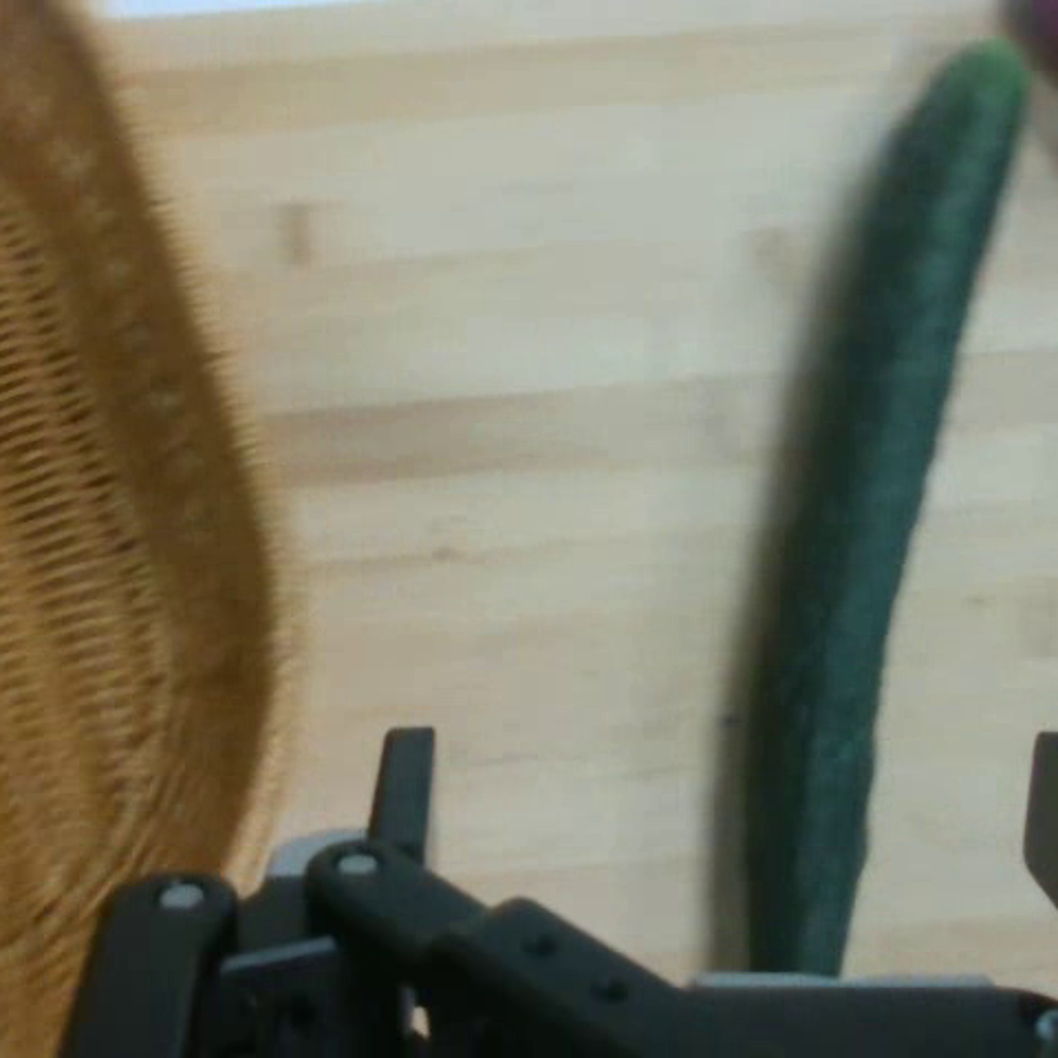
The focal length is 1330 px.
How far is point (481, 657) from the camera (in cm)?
39.9
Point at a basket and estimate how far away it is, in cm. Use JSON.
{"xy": [45, 616], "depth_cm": 38.9}
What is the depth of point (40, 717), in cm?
38.4
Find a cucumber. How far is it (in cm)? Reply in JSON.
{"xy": [922, 241], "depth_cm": 40.1}
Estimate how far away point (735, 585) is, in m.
0.405
